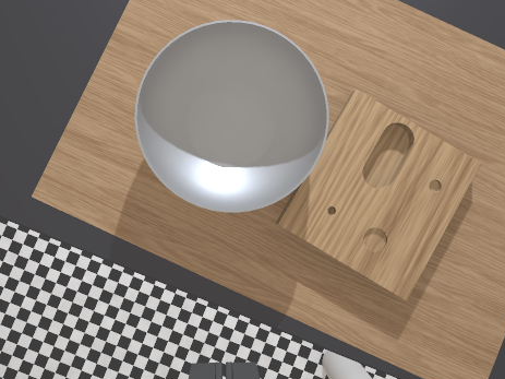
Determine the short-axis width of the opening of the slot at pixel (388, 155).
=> approximately 36 mm
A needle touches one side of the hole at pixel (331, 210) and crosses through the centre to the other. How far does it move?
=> approximately 9 mm
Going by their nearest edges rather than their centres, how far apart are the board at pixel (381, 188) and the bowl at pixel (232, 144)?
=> approximately 19 mm
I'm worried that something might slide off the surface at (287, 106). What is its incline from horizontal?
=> approximately 35 deg
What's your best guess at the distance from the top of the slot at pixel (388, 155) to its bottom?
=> approximately 13 mm
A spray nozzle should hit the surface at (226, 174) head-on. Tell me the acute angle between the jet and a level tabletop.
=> approximately 59 deg
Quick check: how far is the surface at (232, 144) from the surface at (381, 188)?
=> approximately 167 mm
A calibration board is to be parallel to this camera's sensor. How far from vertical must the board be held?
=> approximately 86 deg
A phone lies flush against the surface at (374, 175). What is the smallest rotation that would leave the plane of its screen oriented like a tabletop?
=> approximately 0 deg
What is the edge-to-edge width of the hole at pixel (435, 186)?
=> approximately 14 mm
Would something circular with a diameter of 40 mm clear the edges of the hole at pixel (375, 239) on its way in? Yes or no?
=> no
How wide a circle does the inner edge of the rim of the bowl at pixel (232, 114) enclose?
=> approximately 182 mm
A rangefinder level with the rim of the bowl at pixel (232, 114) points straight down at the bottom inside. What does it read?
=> approximately 61 mm
